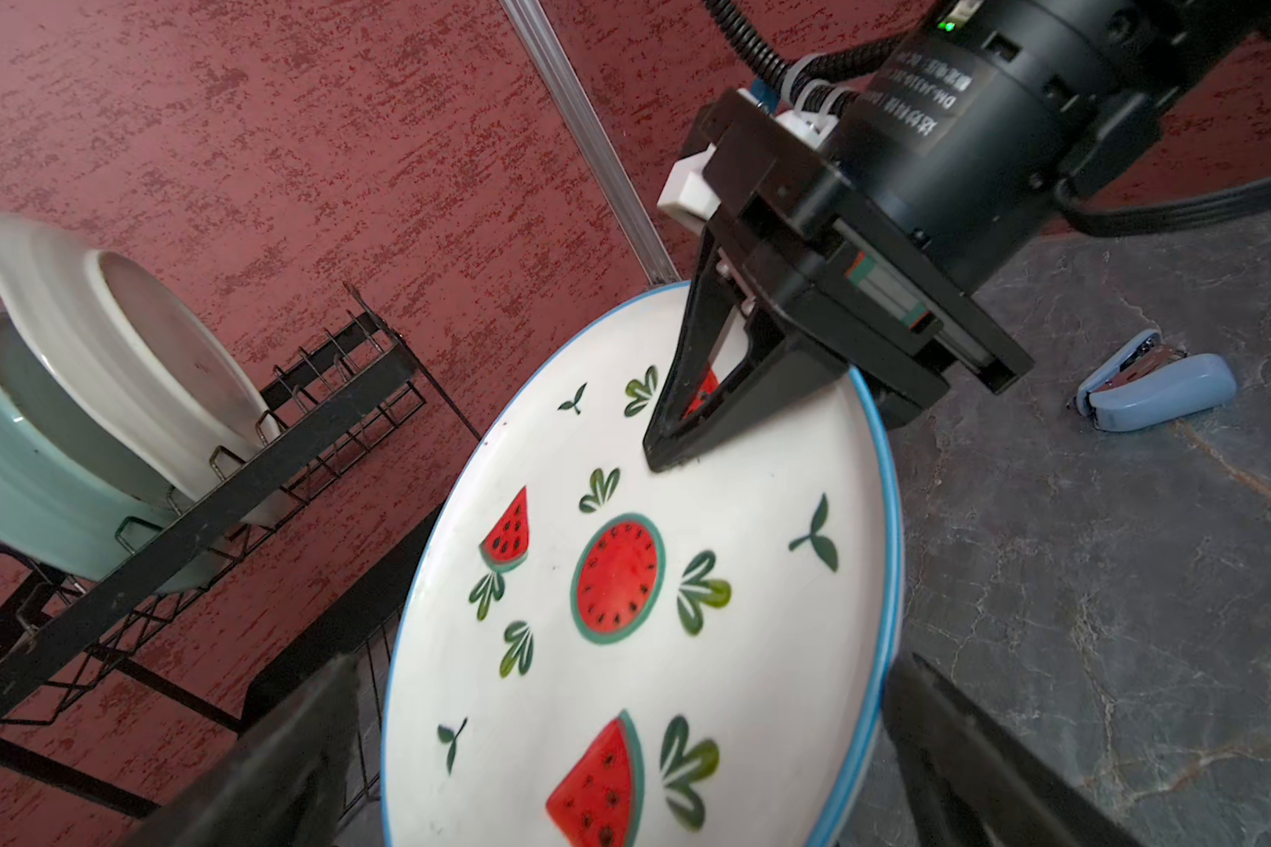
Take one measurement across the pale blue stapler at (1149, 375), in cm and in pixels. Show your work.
True size ~ 5.2 cm
Edges: (1137, 334), (1163, 422)
Size in the image = sqrt((1163 - 1137)**2 + (422 - 334)**2) = 92 px
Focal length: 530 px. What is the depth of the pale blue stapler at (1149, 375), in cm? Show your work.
Distance from the camera = focal length * true size / size in the image = 530 * 5.2 / 92 = 30.0 cm
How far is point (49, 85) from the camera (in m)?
0.438
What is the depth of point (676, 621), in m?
0.152
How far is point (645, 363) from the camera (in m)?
0.216
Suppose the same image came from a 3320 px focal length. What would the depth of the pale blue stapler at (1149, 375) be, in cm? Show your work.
Distance from the camera = focal length * true size / size in the image = 3320 * 5.2 / 92 = 187.7 cm
